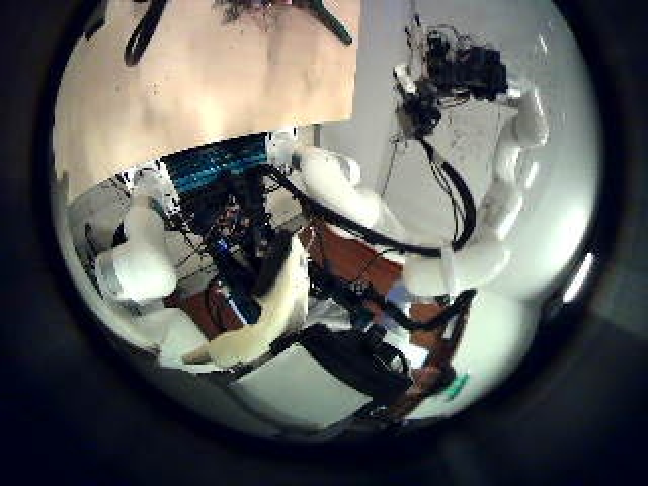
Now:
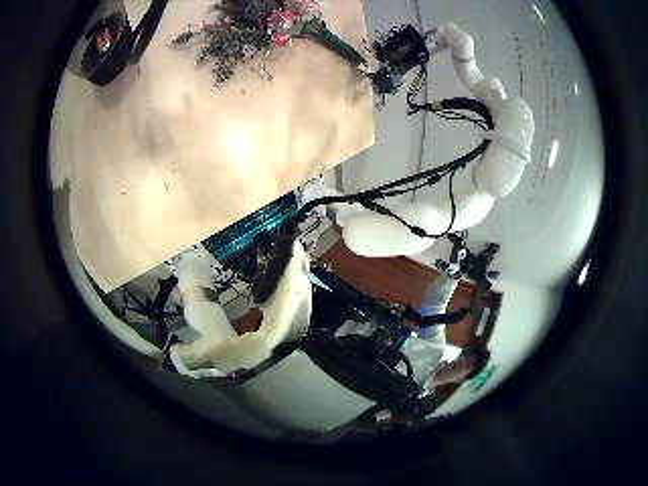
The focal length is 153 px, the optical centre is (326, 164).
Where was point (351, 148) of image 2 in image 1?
[327, 115]
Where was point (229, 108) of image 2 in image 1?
[228, 41]
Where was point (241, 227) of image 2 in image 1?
[207, 160]
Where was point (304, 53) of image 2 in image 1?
[299, 20]
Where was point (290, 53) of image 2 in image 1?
[287, 16]
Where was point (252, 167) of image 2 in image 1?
[232, 95]
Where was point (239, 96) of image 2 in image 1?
[238, 35]
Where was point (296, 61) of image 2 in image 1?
[291, 23]
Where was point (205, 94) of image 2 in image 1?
[213, 26]
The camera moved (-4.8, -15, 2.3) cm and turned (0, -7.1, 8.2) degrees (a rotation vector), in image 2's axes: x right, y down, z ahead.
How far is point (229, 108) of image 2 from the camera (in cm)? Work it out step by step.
In image 1: (228, 41)
Lens distortion: too large to triangulate
Estimated depth ≈ 27.1 cm
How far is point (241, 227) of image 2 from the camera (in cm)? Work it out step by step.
In image 1: (207, 160)
Lens distortion: too large to triangulate
Estimated depth ≈ 39.6 cm
